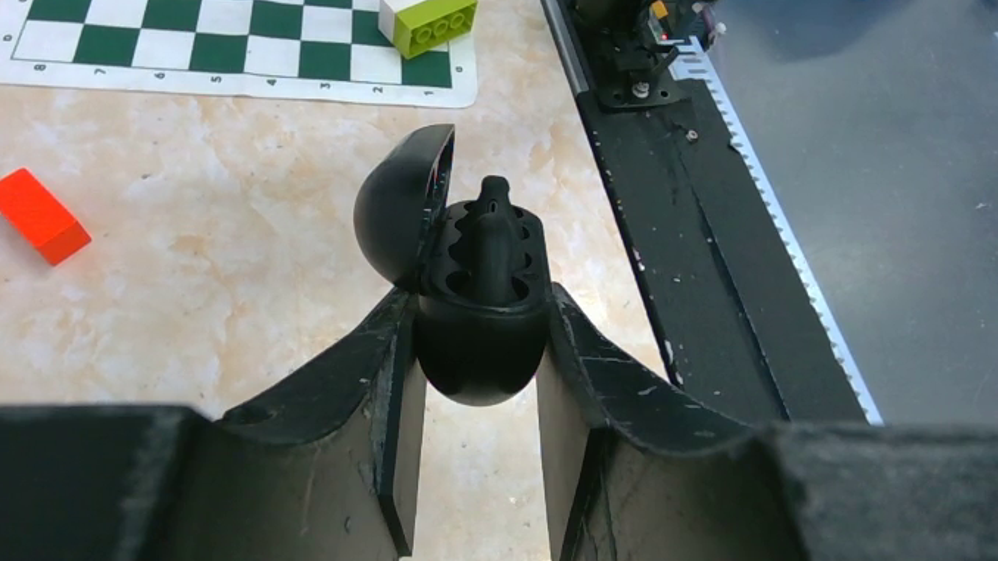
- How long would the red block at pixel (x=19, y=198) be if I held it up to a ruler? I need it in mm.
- roughly 56 mm
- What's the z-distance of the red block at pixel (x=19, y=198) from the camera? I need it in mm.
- roughly 348 mm
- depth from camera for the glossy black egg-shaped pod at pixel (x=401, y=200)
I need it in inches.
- roughly 4.8 in
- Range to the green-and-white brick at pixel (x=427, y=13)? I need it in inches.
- roughly 18.3 in
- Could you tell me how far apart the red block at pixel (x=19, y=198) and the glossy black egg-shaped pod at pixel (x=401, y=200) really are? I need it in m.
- roughly 0.328 m
